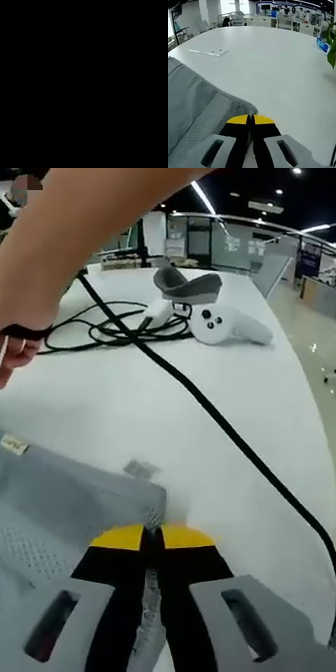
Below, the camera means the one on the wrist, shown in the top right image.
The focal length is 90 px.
> For the log: distance between the thin flat plate seen at (209, 52) and point (221, 54)?
A. 15 millimeters
B. 75 millimeters
C. 26 millimeters
D. 44 millimeters
B
> Is the separation between point (261, 21) and the camera under 860 millimeters?
A. No
B. Yes
A
> Let me know the depth of point (269, 73).
A. 140 millimeters
B. 211 millimeters
B
> How far into the scene is the thin flat plate seen at (209, 52), counting from the camera?
A. 517 millimeters
B. 322 millimeters
B
> Point (298, 113) is how far from point (182, 71)?
A. 73 millimeters
B. 159 millimeters
C. 347 millimeters
C
> is point (299, 87) further away than 300 millimeters from cam
A. Yes
B. No
B
> What's the depth of point (201, 84) in this frame?
A. 55 millimeters
B. 324 millimeters
C. 179 millimeters
D. 99 millimeters
C
